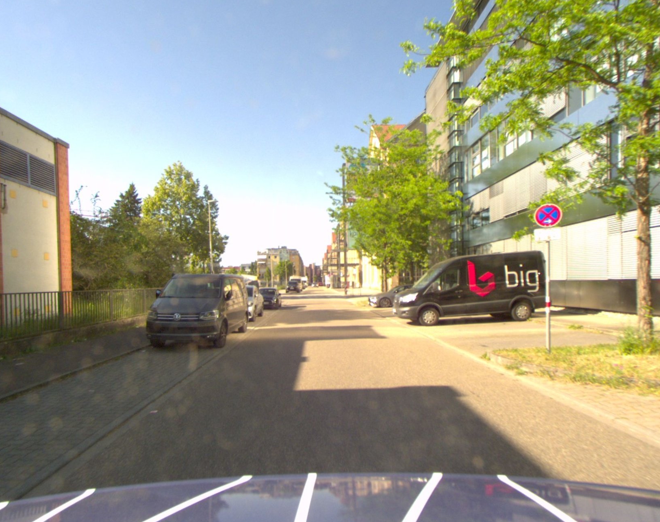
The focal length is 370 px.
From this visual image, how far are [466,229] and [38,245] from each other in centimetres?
2330

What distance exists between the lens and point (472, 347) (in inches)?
369

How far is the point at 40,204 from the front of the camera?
36.1ft

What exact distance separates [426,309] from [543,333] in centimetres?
365

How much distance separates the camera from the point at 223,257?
46015 mm

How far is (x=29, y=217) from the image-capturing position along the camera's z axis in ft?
34.4

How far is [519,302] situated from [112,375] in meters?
12.9

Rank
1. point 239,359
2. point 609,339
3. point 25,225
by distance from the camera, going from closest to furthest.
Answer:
1. point 239,359
2. point 609,339
3. point 25,225

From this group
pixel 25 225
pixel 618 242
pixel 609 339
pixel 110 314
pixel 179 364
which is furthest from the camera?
pixel 618 242

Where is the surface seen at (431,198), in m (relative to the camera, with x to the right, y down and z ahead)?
(6.36, -3.86, 24.12)

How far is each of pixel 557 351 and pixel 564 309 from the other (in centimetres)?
853

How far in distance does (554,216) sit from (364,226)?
19304 mm

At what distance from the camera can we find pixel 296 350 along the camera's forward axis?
935 centimetres

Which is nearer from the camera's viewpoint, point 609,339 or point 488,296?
point 609,339

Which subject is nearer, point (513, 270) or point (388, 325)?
point (513, 270)

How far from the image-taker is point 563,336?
10.4m

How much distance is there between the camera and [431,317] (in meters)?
13.1

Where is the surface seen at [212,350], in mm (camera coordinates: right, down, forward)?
(-3136, 2399, 9539)

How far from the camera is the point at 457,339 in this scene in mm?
10675

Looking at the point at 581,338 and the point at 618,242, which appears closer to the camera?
the point at 581,338

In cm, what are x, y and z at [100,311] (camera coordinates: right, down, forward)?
(-733, 163, 1135)

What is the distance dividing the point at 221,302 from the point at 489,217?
2013 cm

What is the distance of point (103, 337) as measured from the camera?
11103 millimetres
